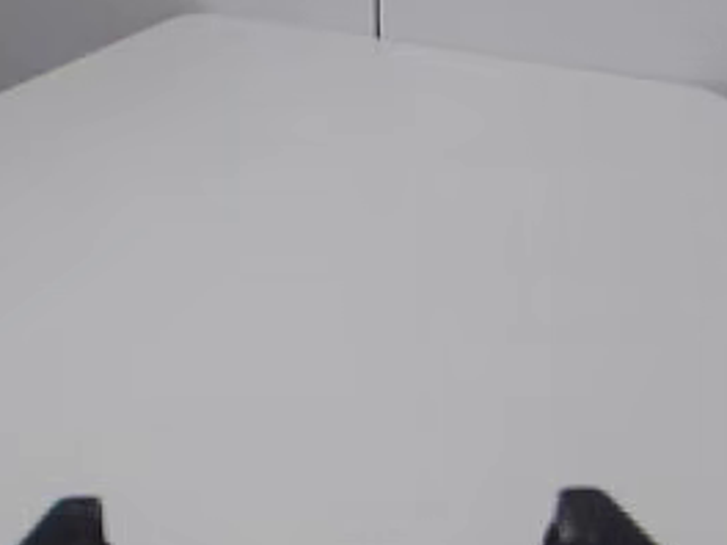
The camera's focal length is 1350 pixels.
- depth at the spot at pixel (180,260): 67 cm
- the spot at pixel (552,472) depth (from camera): 51 cm
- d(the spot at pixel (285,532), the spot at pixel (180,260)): 23 cm
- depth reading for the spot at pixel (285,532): 48 cm
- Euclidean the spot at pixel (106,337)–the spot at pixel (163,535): 15 cm
